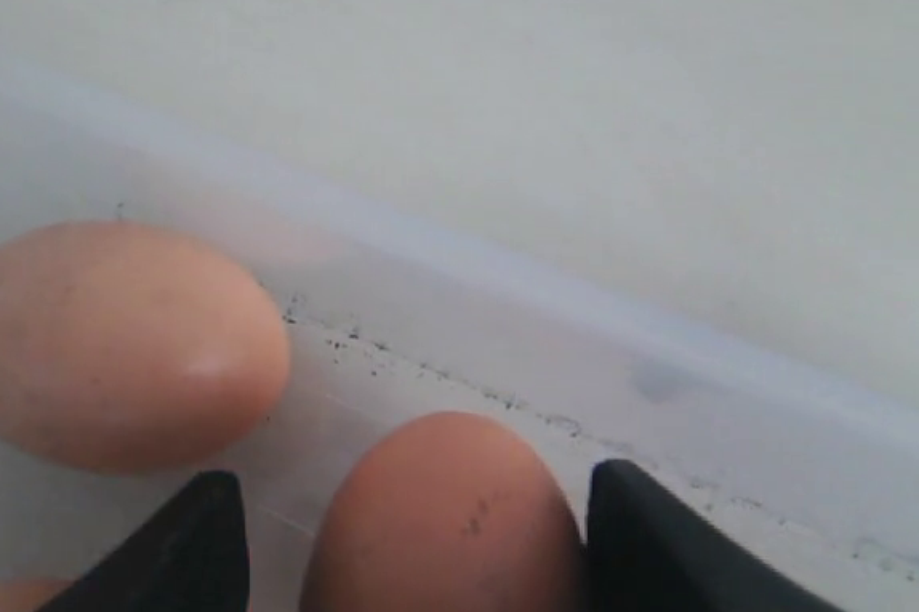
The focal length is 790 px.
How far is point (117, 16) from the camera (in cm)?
19.6
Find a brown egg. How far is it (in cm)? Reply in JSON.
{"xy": [112, 345], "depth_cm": 12.2}
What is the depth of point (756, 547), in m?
0.147
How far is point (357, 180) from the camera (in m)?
0.177
